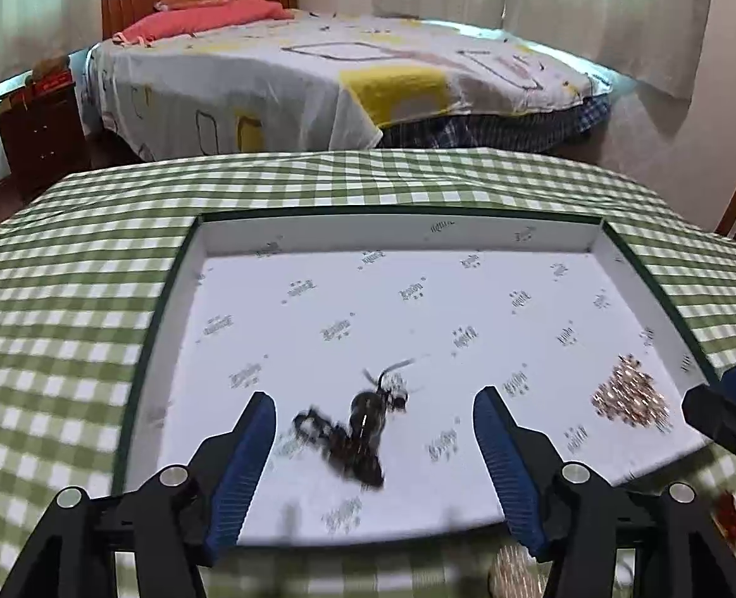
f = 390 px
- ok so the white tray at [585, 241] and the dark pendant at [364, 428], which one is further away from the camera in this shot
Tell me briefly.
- The white tray.
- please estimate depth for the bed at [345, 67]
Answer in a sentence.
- It's roughly 0.512 m from the lens.
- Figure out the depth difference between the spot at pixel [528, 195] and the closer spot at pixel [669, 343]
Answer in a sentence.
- That's about 0.147 m.
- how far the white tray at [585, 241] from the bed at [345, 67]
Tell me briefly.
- 0.431 m or so.
